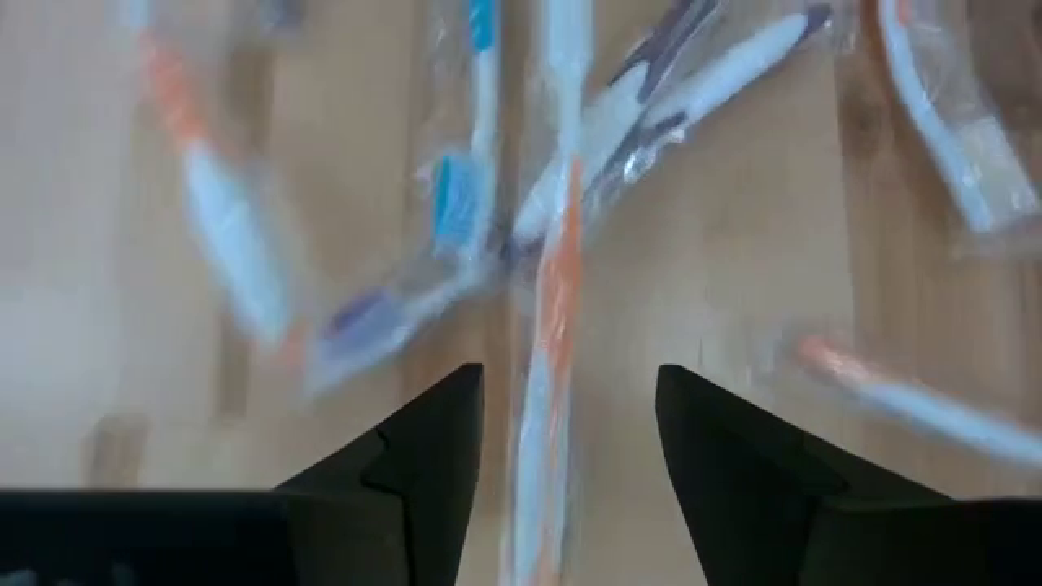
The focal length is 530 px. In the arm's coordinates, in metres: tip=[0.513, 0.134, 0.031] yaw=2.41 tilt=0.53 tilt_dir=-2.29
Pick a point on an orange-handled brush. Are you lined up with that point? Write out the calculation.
Orange-handled brush: pixel (554, 310)
Where the gripper would land: (559, 384)
Gap right in the image ≈ -0.002 m
Gap up in the image ≈ 0.021 m
Image right, in the arm's axes = (cos(yaw), sin(yaw)) = (cos(2.41), sin(2.41)) = (-0.744, 0.668)
Image up, in the arm's axes = (-sin(yaw), cos(yaw)) = (-0.668, -0.744)
Move = gap right × image right + gap up × image up = -0.002 × (-0.744, 0.668) + 0.021 × (-0.668, -0.744) = (-0.013, -0.017) m
Goal = tip + move = (0.513, 0.134) + (-0.013, -0.017) = (0.500, 0.117) m
Length of the move = √((-0.013)² + (-0.017)²) = 0.021 m
Lined up (within 0.02 m)? 0.021 ≥ 0.02, so no
